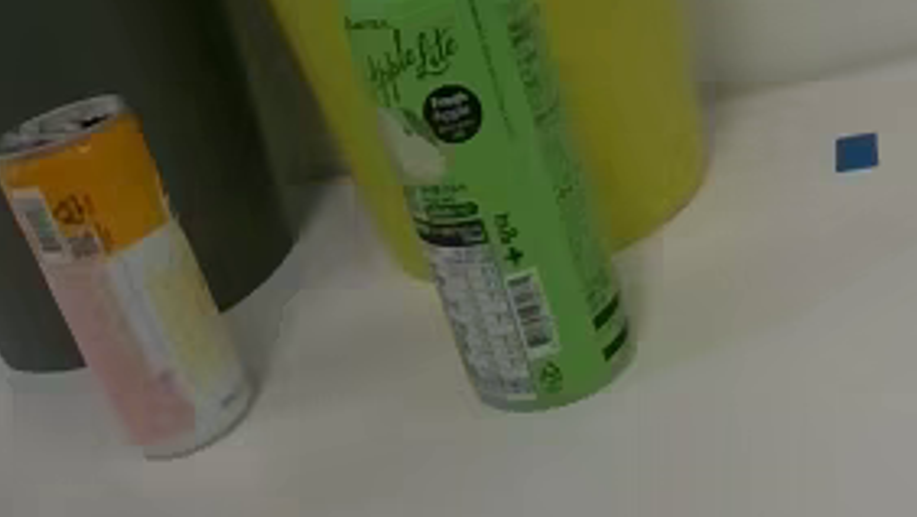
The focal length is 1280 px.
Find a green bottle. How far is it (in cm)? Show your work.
Position in the image: (453, 50)
Endpoints: (383, 139), (553, 83)
Size in pixels = sqrt((553 - 383)^2 + (139 - 83)^2) = 179 px
Physical size: about 5.9 cm
Distance = focal length * physical size / size in pixels = 1280 * 5.9 / 179 = 42.2 cm
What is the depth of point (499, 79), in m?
0.41
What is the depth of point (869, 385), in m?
0.41
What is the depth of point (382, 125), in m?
0.42
